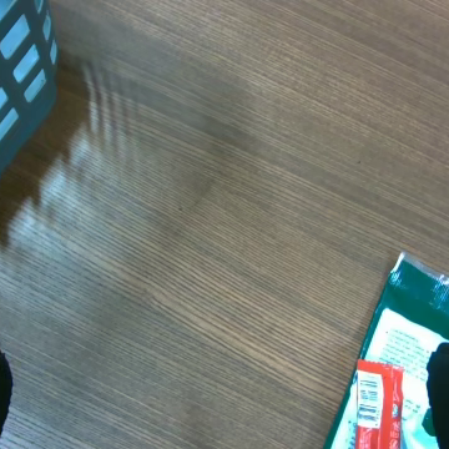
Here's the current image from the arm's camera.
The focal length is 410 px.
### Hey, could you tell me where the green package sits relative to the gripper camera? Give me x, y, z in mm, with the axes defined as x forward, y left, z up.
293, -153, -63

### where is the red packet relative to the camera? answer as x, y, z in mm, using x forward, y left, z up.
274, -107, -115

